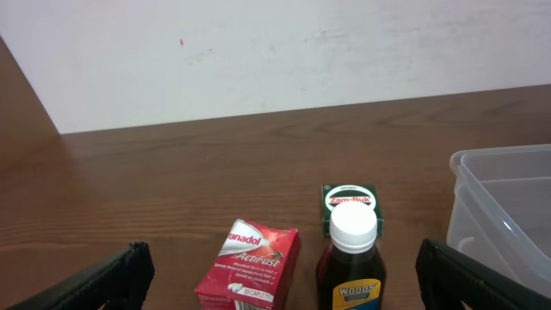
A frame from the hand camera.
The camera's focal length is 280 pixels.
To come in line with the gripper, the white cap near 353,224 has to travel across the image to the left.
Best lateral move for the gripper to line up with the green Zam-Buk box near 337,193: right.
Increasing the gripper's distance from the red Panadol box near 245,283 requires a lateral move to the right.
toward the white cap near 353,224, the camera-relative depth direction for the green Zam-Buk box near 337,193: closer
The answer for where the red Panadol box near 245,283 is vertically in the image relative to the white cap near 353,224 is down.
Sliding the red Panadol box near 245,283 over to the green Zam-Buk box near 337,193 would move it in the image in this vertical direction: up.
